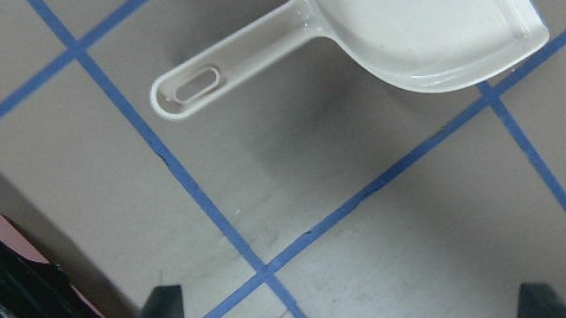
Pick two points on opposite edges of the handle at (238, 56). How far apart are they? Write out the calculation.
Real span ≈ 14.1 cm
Edges: (153, 109), (312, 11)
Span in pixels = √((312 − 153)² + (109 − 11)²) = 187 px
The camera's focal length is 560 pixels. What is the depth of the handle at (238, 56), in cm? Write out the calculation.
Distance from the camera = focal length × real span ÷ span in pixels = 560 × 14.1 ÷ 187 = 42.2 cm
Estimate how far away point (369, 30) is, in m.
0.45
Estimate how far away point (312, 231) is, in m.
0.47
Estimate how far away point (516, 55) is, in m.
0.45
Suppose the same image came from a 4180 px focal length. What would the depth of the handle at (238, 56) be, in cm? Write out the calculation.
Distance from the camera = focal length × real span ÷ span in pixels = 4180 × 14.1 ÷ 187 = 315.2 cm
